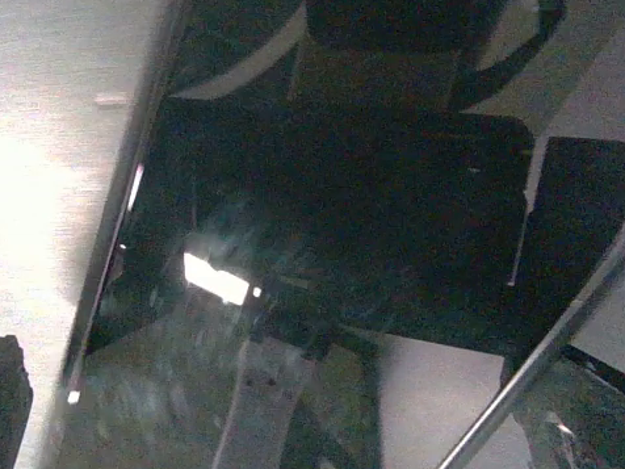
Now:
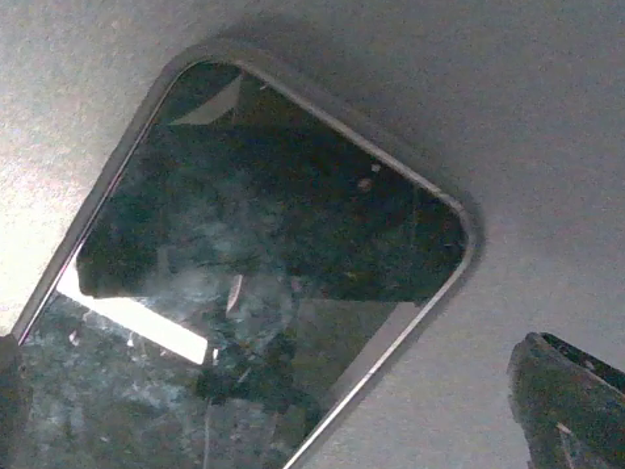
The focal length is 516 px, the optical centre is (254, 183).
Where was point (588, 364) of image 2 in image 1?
on the gripper
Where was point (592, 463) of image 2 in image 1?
on the gripper
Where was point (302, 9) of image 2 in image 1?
out of view
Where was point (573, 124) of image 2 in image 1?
out of view
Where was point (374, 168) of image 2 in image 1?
moved
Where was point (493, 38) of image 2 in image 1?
out of view
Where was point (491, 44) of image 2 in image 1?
out of view
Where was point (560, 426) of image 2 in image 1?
on the gripper
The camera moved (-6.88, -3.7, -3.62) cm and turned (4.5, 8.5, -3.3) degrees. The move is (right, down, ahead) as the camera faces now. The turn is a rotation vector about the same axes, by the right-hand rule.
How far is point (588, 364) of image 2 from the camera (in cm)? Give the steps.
Match in image 1: it moves with the camera, so can't triangulate
Depth by eye ≈ 7.6 cm
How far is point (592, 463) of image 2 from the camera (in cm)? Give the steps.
Match in image 1: it moves with the camera, so can't triangulate
Depth by eye ≈ 7.8 cm
